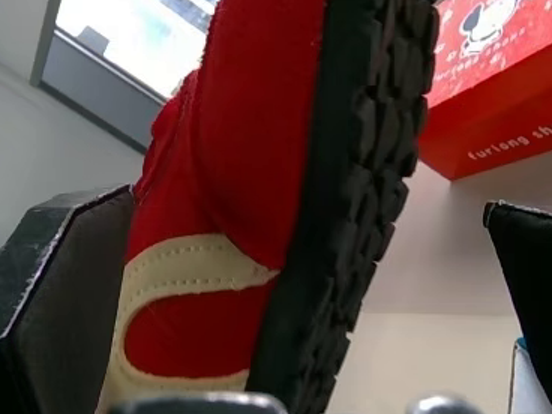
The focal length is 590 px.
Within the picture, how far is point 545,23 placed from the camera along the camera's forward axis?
14.54 inches

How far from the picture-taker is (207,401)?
0.053 metres

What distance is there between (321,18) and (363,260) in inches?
2.00

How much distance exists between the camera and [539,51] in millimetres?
359

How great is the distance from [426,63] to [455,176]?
1.302ft

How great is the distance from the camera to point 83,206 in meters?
0.081

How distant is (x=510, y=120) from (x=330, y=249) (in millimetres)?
358

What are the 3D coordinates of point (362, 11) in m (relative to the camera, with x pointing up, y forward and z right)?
(0.035, 0.105, 0.015)

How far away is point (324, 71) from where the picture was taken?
0.108m

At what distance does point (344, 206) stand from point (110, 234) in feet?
0.138

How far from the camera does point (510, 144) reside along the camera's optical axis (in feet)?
1.473

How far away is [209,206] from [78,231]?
4.6 cm

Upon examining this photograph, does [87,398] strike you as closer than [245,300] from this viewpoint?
Yes

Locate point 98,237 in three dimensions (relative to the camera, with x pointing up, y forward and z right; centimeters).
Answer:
(-0.4, 8.3, -2.5)

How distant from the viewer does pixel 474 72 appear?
415 millimetres

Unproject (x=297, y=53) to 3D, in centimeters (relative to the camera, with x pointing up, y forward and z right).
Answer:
(2.9, 10.9, 0.4)

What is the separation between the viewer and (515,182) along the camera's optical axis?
0.455 m

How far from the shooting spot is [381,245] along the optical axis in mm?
139

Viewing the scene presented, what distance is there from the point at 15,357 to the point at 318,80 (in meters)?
0.071
